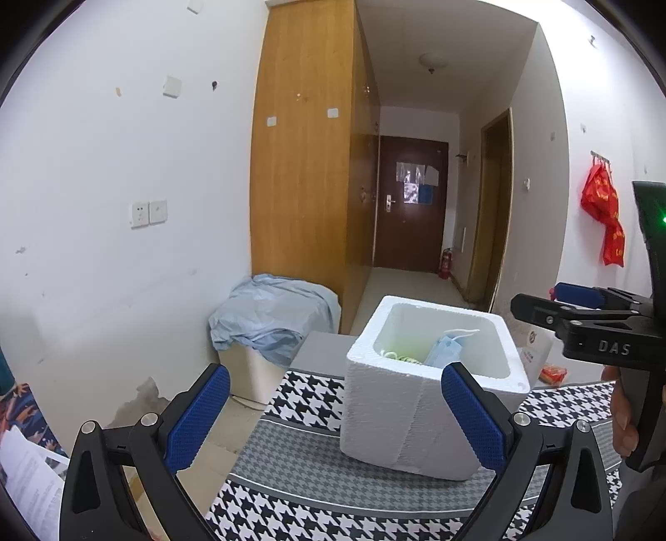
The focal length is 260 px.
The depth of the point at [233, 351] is 1.1 m.
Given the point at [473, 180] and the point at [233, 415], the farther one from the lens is the point at [473, 180].
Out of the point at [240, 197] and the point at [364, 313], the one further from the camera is the point at [364, 313].
